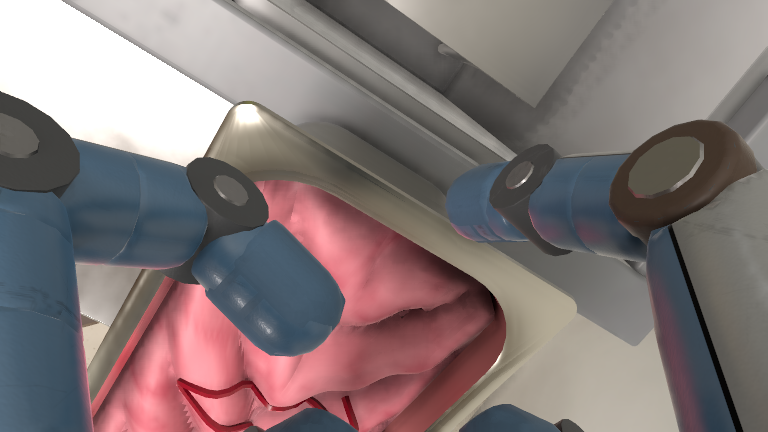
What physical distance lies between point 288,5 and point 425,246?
274 millimetres

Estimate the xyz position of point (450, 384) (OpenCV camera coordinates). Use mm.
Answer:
(33, 84, 268)

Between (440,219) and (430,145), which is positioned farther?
(430,145)

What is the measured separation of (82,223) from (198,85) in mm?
276

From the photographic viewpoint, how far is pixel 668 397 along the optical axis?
1.025 meters

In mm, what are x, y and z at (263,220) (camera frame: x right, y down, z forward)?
(-25, 1, 113)

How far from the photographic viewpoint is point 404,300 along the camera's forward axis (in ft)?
0.756

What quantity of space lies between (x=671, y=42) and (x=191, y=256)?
0.474m

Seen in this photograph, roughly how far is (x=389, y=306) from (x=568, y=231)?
0.130 meters

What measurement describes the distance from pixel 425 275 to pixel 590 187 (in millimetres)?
136

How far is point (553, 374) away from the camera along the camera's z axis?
4.363ft

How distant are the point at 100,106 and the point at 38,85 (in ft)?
0.121

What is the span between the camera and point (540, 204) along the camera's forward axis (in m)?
0.116

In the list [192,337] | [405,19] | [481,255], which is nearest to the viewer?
[481,255]

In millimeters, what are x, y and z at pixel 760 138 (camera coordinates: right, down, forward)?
(242, -50, 346)

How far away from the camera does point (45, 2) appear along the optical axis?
31.6 centimetres

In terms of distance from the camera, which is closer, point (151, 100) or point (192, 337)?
point (192, 337)

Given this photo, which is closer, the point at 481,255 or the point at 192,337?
the point at 481,255

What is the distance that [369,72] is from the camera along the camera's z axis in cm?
34.0

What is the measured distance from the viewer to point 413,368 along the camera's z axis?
247 millimetres

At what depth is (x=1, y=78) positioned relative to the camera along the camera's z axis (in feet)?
1.078

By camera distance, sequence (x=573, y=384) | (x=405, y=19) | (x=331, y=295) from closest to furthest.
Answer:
(x=331, y=295) < (x=405, y=19) < (x=573, y=384)

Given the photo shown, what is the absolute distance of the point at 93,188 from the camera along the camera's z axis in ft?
0.282
